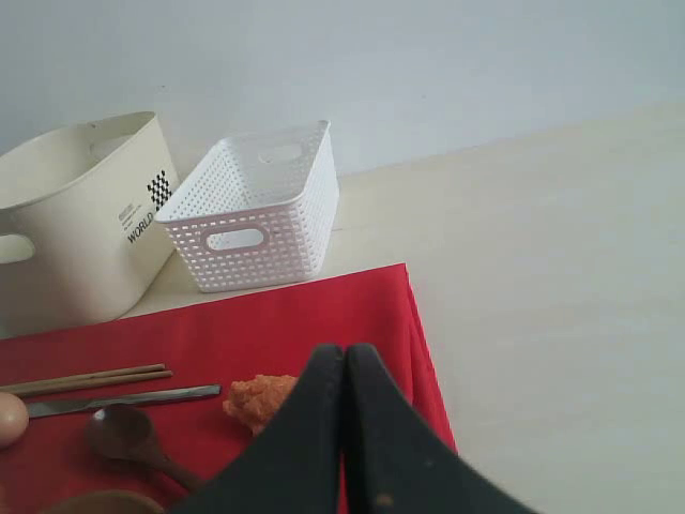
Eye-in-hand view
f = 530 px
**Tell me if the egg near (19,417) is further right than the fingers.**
no

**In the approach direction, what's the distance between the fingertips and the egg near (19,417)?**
23 centimetres along the approach axis.

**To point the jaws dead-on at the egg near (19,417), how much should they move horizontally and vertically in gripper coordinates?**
It's 24 centimetres left and 19 centimetres down.

